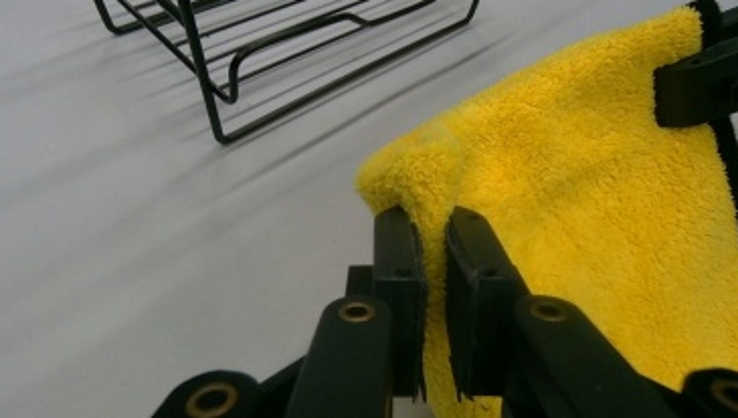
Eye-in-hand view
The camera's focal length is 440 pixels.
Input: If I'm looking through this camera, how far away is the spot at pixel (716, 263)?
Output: 15.5 cm
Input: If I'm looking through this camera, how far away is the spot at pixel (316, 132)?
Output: 22.6 cm
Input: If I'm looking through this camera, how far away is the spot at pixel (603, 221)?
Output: 14.8 cm
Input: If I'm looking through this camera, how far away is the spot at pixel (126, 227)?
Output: 18.2 cm
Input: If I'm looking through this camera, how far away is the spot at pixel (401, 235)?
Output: 8.9 cm
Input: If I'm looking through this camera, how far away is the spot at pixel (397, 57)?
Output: 27.1 cm
